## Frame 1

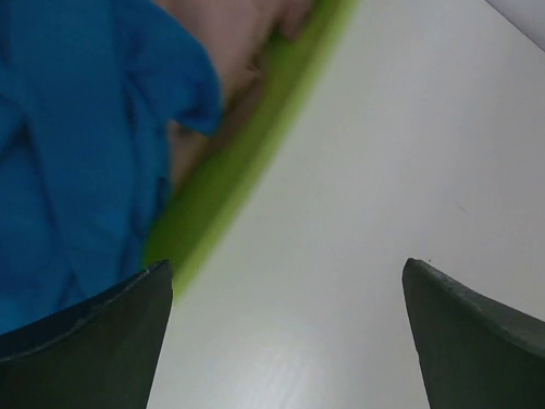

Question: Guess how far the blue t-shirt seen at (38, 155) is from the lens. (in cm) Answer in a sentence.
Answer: The estimated depth of the blue t-shirt seen at (38, 155) from the camera is 21.3 cm.

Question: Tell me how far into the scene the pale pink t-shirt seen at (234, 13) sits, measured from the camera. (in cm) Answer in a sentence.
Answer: In camera coordinates, the pale pink t-shirt seen at (234, 13) has a depth of 27.9 cm.

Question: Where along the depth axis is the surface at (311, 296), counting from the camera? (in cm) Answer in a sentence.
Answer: The distance from the camera to the surface at (311, 296) is 32.1 cm.

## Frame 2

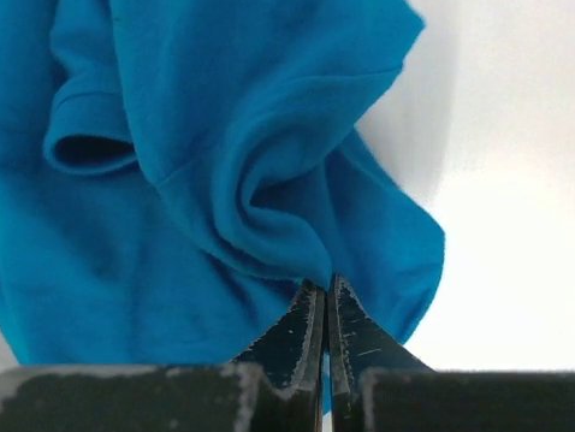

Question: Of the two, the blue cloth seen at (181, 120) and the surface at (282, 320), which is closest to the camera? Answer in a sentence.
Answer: Comparing the blue cloth seen at (181, 120) and the surface at (282, 320), the smaller distance from the camera belongs to the surface at (282, 320).

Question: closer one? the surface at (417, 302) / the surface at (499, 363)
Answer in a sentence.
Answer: Depth-wise, of the surface at (417, 302) and the surface at (499, 363), the nearer is the surface at (417, 302).

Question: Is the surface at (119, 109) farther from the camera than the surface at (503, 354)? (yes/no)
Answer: no

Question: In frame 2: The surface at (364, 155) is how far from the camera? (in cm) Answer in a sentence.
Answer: The surface at (364, 155) sits 18.9 cm from the camera.

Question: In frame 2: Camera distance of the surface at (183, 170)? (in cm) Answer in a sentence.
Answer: By my estimate, the surface at (183, 170) is 16.2 cm from the camera.

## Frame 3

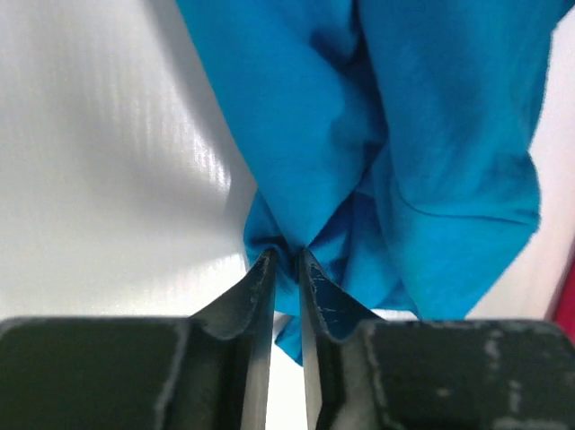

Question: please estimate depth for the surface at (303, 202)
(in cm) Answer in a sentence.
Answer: The distance between the lens and the surface at (303, 202) is 13.0 cm.

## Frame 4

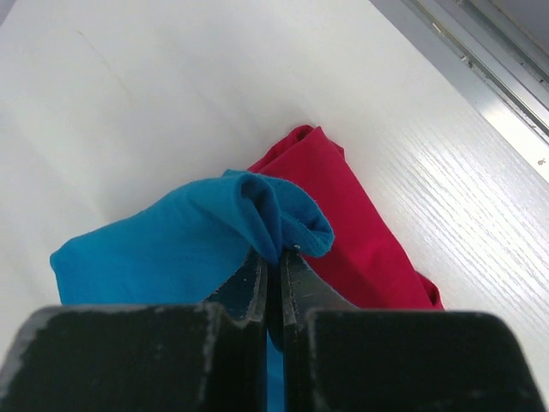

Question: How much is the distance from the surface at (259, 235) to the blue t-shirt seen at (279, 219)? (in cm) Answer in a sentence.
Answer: Taking depth into account, the surface at (259, 235) and the blue t-shirt seen at (279, 219) are 1.2 cm apart.

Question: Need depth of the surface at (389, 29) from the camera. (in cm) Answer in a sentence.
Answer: The z-distance from the camera to the surface at (389, 29) is 28.3 cm.

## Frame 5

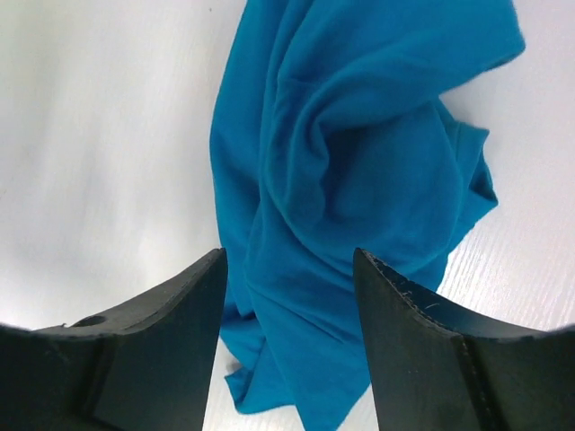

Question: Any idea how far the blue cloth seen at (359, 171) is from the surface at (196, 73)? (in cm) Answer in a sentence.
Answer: The distance from the blue cloth seen at (359, 171) to the surface at (196, 73) is 15.1 cm.

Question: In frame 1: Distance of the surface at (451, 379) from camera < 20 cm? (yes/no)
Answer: yes

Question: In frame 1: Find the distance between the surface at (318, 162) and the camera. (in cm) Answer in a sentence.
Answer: Seen from the camera, the surface at (318, 162) lies at a depth of 33.0 cm.

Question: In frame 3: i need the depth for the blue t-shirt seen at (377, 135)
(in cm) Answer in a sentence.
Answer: The estimated depth of the blue t-shirt seen at (377, 135) from the camera is 12.1 cm.

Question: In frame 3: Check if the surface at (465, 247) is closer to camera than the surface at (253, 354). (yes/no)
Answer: no

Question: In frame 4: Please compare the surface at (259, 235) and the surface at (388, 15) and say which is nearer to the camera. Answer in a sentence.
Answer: Between the surface at (259, 235) and the surface at (388, 15), the one closer to the camera is the surface at (259, 235).

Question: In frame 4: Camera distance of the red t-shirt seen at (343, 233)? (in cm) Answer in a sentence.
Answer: Measured from the camera, the red t-shirt seen at (343, 233) is 28.3 cm away.

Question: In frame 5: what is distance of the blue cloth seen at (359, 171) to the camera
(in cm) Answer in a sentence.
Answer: The blue cloth seen at (359, 171) is at a depth of 16.2 cm.

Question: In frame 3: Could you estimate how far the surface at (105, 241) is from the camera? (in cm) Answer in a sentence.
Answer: The surface at (105, 241) is at a depth of 12.8 cm.

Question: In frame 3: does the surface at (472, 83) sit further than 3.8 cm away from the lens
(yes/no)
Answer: yes

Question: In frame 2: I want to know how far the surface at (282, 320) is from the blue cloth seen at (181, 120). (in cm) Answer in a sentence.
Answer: The distance of the surface at (282, 320) from the blue cloth seen at (181, 120) is about 8.5 cm.

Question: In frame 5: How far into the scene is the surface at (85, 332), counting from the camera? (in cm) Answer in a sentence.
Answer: Relative to the camera, the surface at (85, 332) sits at a depth of 6.3 cm.

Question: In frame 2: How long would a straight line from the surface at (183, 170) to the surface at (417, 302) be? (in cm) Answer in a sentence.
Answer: As the crow flies, the surface at (183, 170) to the surface at (417, 302) is 9.7 cm.

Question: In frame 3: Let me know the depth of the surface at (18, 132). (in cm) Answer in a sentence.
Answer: The range from the camera to the surface at (18, 132) is 10.5 cm.

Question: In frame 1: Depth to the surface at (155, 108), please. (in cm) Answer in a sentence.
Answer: The estimated depth of the surface at (155, 108) from the camera is 24.8 cm.

